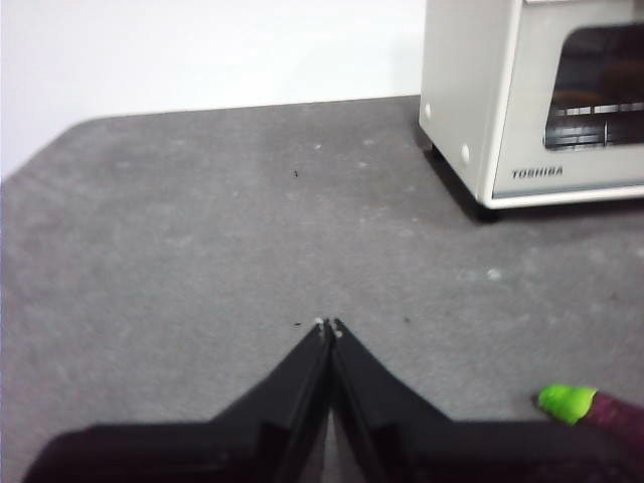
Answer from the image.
I'm trying to tell which is farther from the camera, the oven @ (533,96) or the point at (258,184).
Answer: The point at (258,184)
Depth comparison between the point at (111,165) and the point at (137,365): which is farther?
Answer: The point at (111,165)
Of the point at (427,194) and the point at (216,272), is the latter farther from the camera? Answer yes or no.
Answer: No
Less than 20 inches from the camera: is that where the point at (179,235) is? Answer yes or no.
Answer: Yes
Could you check if the point at (332,231) is closer to the camera than 8 inches? Answer yes or no.
Answer: No
I need the actual distance from the oven @ (533,96) to the point at (427,194), not the on-screen one. No need to be exact.
Answer: 6 inches
